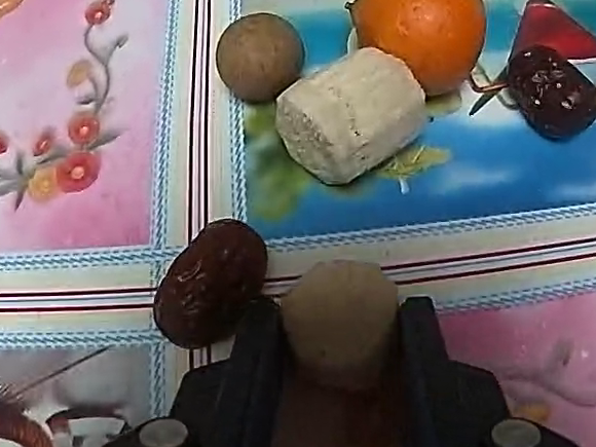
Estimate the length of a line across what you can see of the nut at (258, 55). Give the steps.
Real size: about 2.2 cm
Edge pixels: (225, 85), (293, 26)
Size in pixels = sqrt((293 - 225)^2 + (85 - 26)^2) = 90 px
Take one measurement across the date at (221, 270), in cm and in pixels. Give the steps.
Real size: about 2.9 cm
Edge pixels: (172, 343), (251, 227)
Size in pixels = sqrt((251 - 172)^2 + (343 - 227)^2) = 140 px
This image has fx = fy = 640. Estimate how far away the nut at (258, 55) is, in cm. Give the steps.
Distance = focal length * real size / size in pixels = 640 * 2.2 / 90 = 15.6 cm
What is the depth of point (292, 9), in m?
0.18
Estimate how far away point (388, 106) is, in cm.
13.7
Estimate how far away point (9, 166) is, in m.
0.15
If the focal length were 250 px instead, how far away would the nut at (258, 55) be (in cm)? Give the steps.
Distance = focal length * real size / size in pixels = 250 * 2.2 / 90 = 6.1 cm
